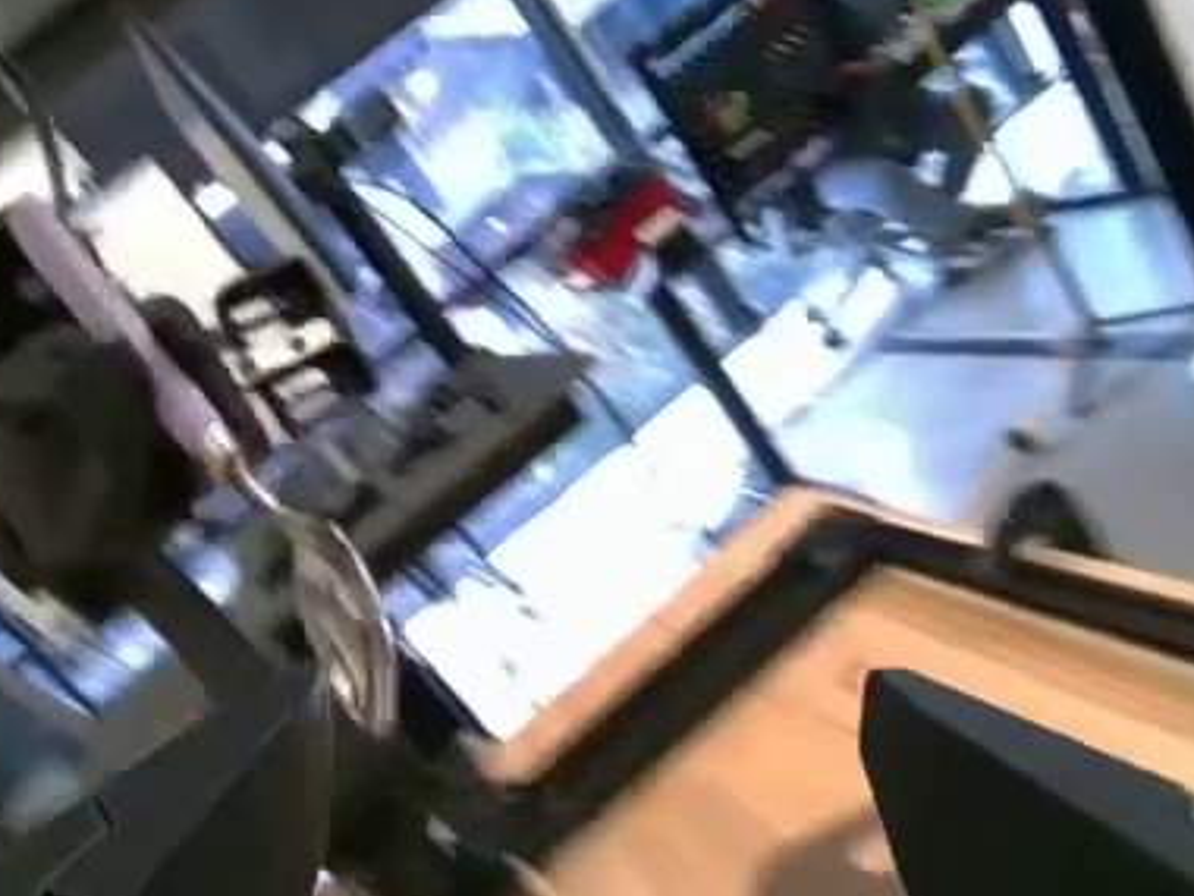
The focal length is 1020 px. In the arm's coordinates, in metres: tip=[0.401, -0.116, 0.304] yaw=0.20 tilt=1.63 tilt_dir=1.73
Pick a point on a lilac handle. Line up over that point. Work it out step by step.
Lilac handle: pixel (83, 284)
Where the gripper would land: below the picture
Offset right in the picture ≈ -0.097 m
Offset up in the picture ≈ 0.210 m
Picture right, in the arm's axes = (cos(yaw), sin(yaw)) = (cos(0.20), sin(0.20)) = (0.980, 0.199)
Picture up, in the arm's axes = (-sin(yaw), cos(yaw)) = (-0.199, 0.980)
Move = offset right · picture right + offset up · picture up = -0.097 · (0.980, 0.199) + 0.210 · (-0.199, 0.980) = (-0.137, 0.186) m
Target = tip + move = (0.401, -0.116) + (-0.137, 0.186) = (0.264, 0.070) m
Length of the move = √((-0.137)² + 0.186²) = 0.231 m
Already lined up (within 0.02 m)? 0.231 ≥ 0.02, so no
